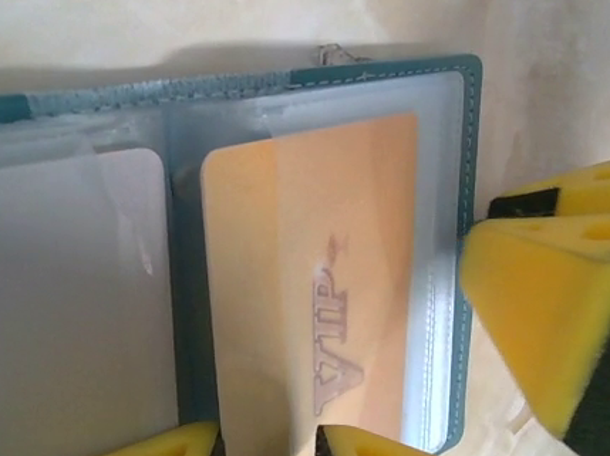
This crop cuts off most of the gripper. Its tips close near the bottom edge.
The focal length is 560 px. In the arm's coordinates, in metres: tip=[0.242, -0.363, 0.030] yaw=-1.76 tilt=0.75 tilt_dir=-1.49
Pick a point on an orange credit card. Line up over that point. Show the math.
Orange credit card: at (313, 313)
Going straight down, the gripper lands at: (272, 450)
Gap right in the image ≈ 0.010 m
Gap up in the image ≈ 0.021 m
Image right, in the arm's axes = (cos(yaw), sin(yaw)) = (cos(-1.76), sin(-1.76)) = (-0.188, -0.982)
Image up, in the arm's axes = (-sin(yaw), cos(yaw)) = (0.982, -0.188)
Move = gap right × image right + gap up × image up = 0.010 × (-0.188, -0.982) + 0.021 × (0.982, -0.188) = (0.019, -0.014) m
Goal = tip + move = (0.242, -0.363) + (0.019, -0.014) = (0.261, -0.377) m
Distance to move = √(0.019² + (-0.014)²) = 0.024 m
Already lined up (within 0.02 m)? 0.024 ≥ 0.02, so no
